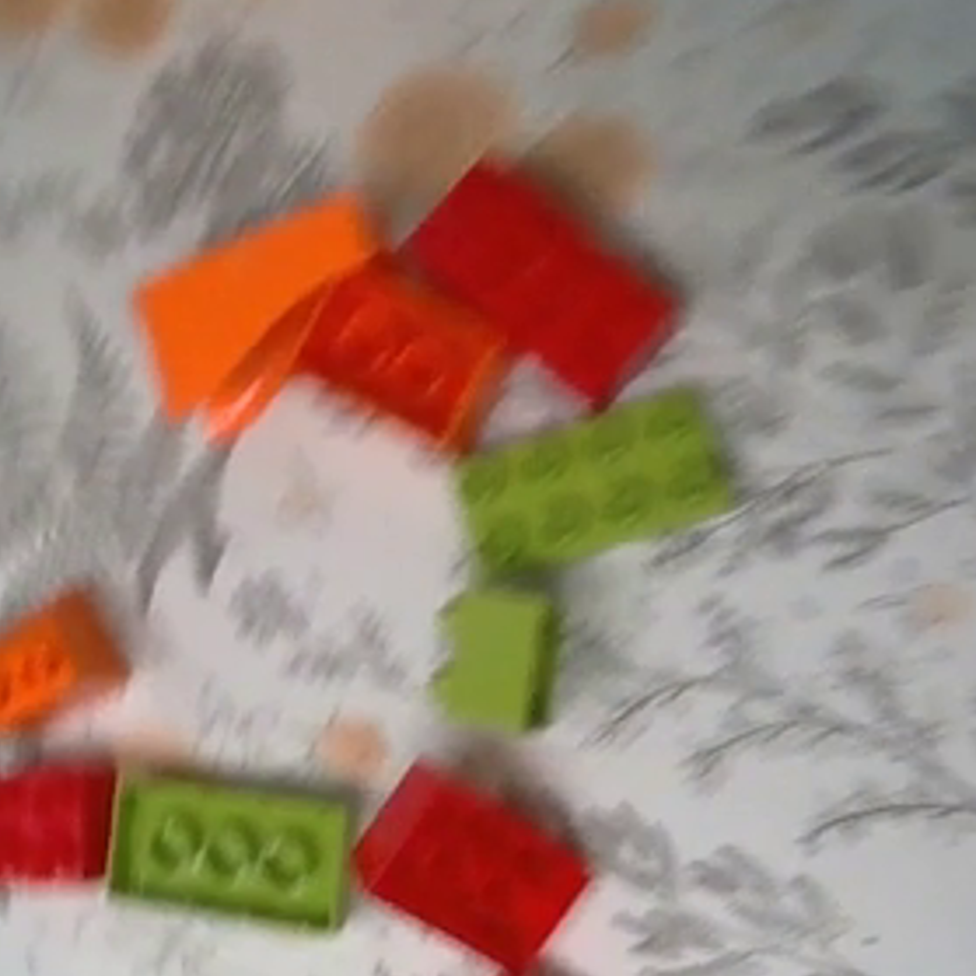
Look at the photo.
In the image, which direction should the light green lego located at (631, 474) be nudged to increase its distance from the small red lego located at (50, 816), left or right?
Right.
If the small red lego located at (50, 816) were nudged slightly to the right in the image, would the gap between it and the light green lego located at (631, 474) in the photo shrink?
Yes.
